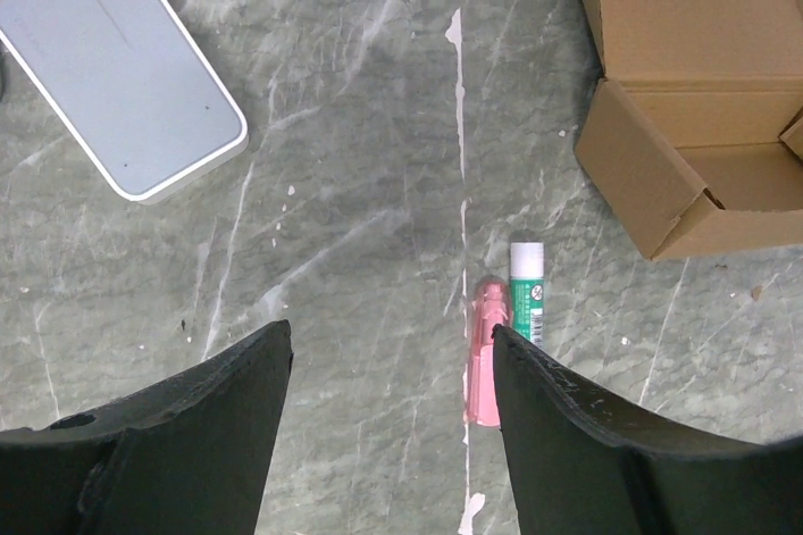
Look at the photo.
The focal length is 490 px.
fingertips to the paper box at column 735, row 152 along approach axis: 21 centimeters
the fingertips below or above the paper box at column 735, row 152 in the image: below
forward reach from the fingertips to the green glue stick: 11 centimeters
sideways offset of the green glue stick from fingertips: 7 centimeters to the right
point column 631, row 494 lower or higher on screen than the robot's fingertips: lower
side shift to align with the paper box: 24 centimeters to the right
